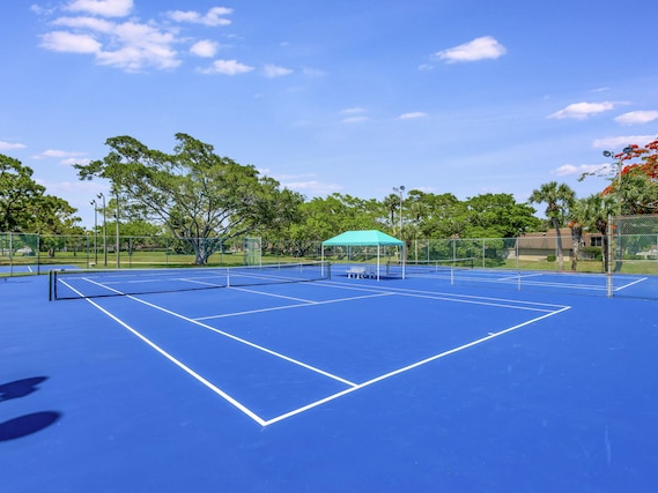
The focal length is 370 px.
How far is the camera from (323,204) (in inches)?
2564

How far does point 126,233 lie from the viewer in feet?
228

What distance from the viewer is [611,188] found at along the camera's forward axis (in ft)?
108

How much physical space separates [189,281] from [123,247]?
4319 cm

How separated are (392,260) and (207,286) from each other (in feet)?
92.3

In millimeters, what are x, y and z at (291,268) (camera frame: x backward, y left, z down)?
(-34875, 3553, 2091)

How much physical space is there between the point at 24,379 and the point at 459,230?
4769cm

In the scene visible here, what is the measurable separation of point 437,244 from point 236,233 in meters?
21.6

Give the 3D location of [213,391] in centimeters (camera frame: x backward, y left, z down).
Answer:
(-539, 171, 215)

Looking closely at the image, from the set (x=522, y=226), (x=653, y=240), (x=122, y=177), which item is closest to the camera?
(x=653, y=240)

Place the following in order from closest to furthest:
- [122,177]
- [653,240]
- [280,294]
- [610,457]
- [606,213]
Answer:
[610,457]
[280,294]
[653,240]
[606,213]
[122,177]

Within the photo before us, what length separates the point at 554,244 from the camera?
53.6 metres

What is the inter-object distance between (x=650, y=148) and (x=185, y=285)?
38582 millimetres

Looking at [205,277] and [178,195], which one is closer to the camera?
[205,277]

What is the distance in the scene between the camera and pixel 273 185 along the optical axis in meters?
41.9

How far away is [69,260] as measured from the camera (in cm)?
4692

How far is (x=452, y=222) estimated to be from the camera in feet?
156

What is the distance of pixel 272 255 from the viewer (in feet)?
203

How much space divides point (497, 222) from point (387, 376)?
46.9 meters

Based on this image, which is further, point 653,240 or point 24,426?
point 653,240

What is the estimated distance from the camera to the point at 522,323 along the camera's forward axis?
34.7 ft

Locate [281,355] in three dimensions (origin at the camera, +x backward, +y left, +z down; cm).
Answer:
(-723, 94, 215)

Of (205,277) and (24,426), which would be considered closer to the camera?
(24,426)
